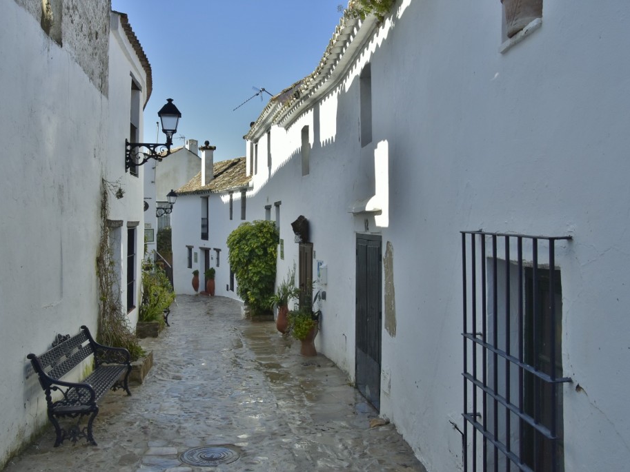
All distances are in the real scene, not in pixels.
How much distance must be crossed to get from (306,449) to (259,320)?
1017cm

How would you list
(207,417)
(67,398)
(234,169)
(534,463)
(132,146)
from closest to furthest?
(534,463), (67,398), (207,417), (132,146), (234,169)

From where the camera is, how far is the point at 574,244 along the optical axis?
301 cm

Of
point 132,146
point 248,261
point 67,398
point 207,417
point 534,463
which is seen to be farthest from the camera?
point 248,261

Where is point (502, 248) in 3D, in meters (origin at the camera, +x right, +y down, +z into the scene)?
(1.20, 0.08, 3.82)

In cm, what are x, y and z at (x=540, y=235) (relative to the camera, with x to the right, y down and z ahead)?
(124, 0, 331)

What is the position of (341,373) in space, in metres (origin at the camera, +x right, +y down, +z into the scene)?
(0.41, 2.10, 9.15)

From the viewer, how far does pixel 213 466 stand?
548 cm

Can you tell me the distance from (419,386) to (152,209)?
92.8 ft

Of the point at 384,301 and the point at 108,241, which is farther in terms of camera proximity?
the point at 108,241

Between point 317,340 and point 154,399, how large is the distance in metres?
3.97

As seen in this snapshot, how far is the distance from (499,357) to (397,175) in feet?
9.15

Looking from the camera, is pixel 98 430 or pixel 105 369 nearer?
pixel 98 430

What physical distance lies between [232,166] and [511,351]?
85.3 ft

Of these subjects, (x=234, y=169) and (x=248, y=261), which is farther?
(x=234, y=169)

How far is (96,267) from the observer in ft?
27.8

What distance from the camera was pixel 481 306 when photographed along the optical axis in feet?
13.9

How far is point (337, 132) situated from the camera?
9.62 meters

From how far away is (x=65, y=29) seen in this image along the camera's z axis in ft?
22.6

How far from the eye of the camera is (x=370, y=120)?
811cm

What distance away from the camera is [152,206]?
30896mm

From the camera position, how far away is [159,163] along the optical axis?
3331 centimetres

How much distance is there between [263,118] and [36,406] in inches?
497
